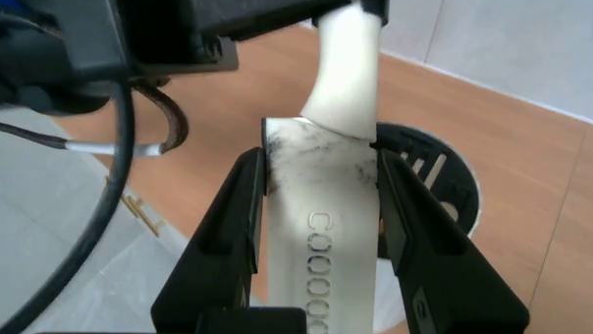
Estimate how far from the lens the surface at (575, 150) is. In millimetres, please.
533 millimetres
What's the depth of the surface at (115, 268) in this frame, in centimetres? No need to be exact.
130 centimetres
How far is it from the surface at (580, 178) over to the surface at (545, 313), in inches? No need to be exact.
10 inches
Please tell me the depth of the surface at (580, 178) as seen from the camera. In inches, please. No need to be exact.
20 inches
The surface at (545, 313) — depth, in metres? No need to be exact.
0.37 metres
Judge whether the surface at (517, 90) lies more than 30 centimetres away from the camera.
yes
